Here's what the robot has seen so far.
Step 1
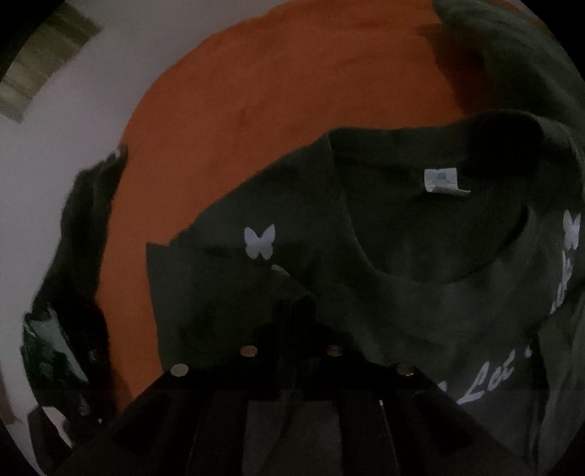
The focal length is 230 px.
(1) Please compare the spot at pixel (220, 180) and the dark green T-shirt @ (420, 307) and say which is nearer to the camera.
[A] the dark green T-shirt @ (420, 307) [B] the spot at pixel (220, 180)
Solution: A
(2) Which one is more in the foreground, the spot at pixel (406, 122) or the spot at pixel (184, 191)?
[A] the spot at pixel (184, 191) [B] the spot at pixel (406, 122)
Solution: B
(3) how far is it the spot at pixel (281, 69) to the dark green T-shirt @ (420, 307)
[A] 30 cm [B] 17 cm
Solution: A
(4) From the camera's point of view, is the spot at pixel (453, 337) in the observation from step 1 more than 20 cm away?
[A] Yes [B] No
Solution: B
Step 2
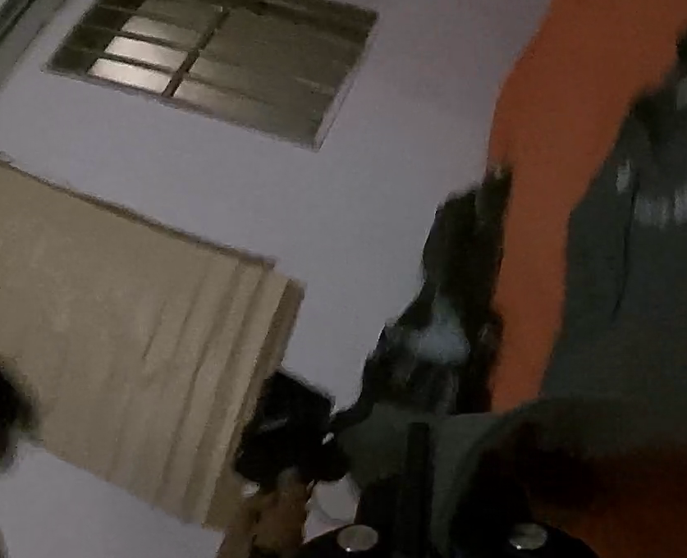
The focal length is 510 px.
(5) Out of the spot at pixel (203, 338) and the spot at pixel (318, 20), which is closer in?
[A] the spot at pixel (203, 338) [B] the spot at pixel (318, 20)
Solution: A
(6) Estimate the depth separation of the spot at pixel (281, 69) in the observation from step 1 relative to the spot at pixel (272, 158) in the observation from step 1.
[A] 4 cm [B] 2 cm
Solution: A
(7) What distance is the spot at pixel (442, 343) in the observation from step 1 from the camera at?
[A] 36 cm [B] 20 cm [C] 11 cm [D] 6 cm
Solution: C
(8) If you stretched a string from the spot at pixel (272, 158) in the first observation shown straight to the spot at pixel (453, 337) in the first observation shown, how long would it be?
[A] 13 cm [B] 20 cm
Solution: B
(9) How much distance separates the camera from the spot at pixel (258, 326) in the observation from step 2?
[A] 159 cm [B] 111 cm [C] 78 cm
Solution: B
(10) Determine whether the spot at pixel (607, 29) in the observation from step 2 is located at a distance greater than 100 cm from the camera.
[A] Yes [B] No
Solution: B
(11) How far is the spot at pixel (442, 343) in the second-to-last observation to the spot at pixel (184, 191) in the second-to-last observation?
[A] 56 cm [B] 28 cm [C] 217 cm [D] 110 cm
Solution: B
